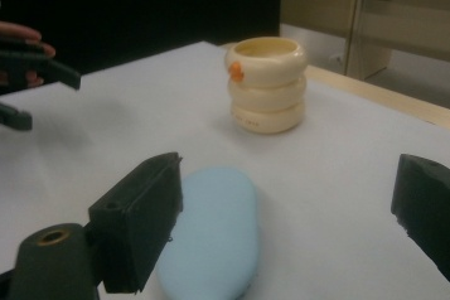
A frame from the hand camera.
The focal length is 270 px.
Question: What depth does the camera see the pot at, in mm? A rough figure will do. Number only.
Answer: 309

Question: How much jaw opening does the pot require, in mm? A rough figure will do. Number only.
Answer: 95

